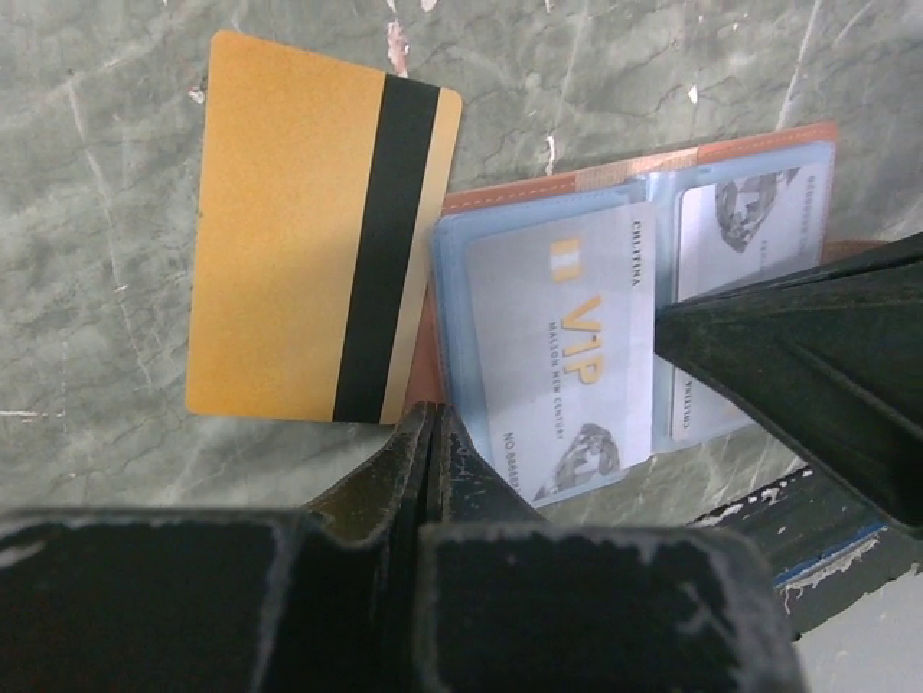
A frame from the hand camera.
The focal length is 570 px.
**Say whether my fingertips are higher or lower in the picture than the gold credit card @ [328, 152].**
Lower

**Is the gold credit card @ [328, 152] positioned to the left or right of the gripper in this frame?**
Left

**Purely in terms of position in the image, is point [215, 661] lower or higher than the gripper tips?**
Lower

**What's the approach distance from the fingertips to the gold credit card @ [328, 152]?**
0.033 m

